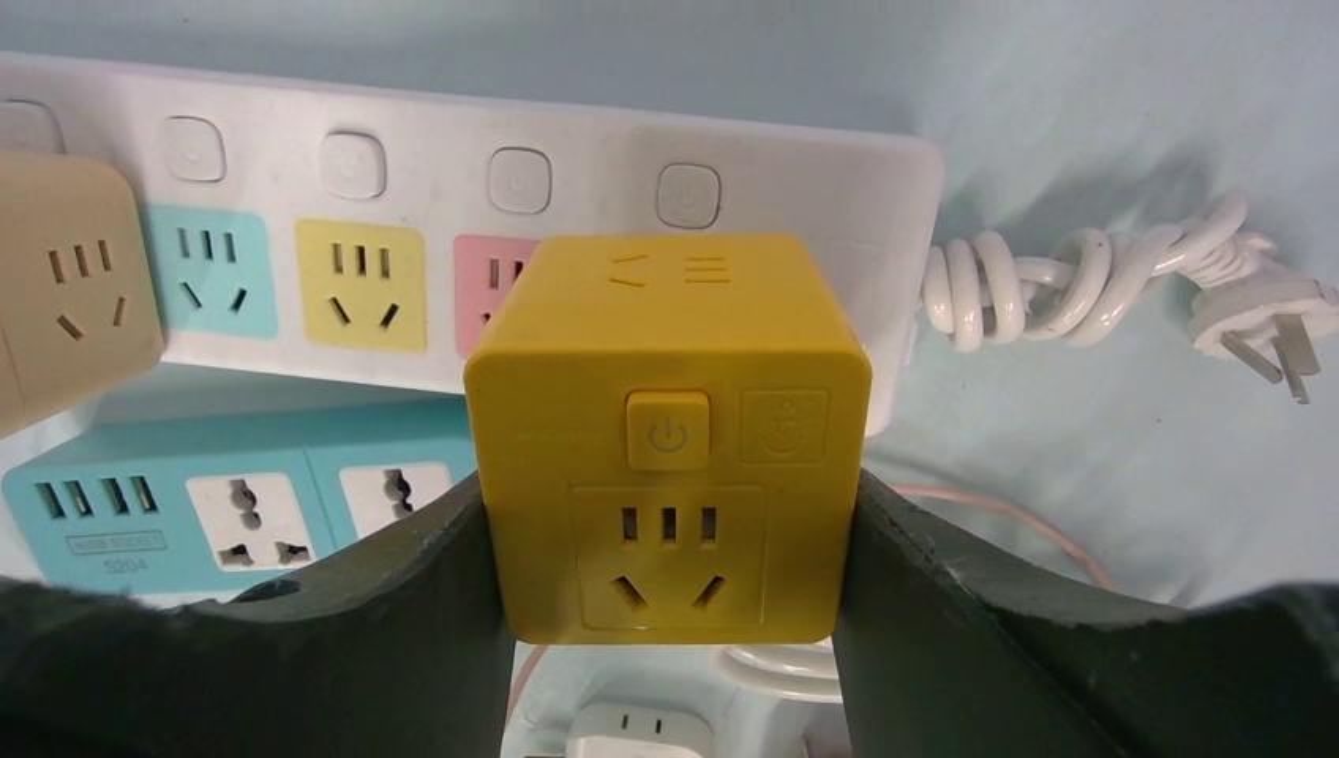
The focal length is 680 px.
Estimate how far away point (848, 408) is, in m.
0.10
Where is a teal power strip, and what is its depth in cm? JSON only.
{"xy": [183, 504], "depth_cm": 20.5}
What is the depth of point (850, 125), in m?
0.18
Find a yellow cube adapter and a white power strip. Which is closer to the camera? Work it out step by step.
Yellow cube adapter: pixel (667, 370), depth: about 9.4 cm
White power strip: pixel (248, 153), depth: about 16.6 cm
Compare the depths: 9.4 < 16.6
Answer: yellow cube adapter
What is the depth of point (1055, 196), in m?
0.19
